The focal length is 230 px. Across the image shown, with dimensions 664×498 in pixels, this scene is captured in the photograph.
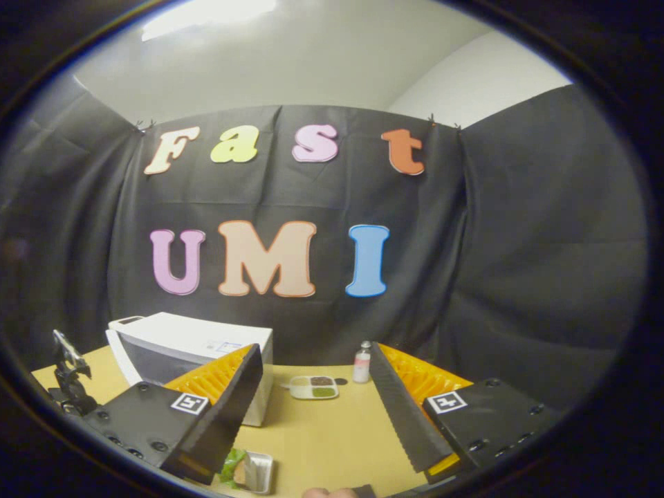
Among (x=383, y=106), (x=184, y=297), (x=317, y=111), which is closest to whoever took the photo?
(x=184, y=297)

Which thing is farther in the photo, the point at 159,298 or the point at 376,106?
the point at 376,106

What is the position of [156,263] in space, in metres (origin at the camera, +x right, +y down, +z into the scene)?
(-0.738, 0.064, 0.719)

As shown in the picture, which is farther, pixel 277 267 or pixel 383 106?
pixel 383 106

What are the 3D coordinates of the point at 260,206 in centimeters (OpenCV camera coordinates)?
(-28.1, -19.2, 82.7)

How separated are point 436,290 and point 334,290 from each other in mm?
458

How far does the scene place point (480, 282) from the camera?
29.54 inches

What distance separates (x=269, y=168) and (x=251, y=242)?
363 mm

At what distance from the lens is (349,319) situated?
0.835 m

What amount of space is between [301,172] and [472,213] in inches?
31.42

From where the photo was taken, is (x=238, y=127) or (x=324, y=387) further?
(x=238, y=127)

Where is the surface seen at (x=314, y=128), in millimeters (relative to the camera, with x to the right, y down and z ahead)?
(-75, -652, 907)

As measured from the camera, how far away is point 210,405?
6.0 cm

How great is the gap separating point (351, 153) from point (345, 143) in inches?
2.84

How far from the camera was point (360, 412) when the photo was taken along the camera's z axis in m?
0.486

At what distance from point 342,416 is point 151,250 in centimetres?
101.1

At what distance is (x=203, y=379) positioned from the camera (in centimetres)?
8.3

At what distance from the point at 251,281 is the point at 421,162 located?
3.249 feet

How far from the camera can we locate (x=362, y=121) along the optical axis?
0.942 metres

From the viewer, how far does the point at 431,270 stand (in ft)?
2.954

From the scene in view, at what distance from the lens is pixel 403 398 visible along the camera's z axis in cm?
7.7

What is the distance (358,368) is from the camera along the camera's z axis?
0.677 m

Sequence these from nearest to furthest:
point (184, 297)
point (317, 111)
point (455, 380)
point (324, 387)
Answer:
point (455, 380)
point (324, 387)
point (184, 297)
point (317, 111)
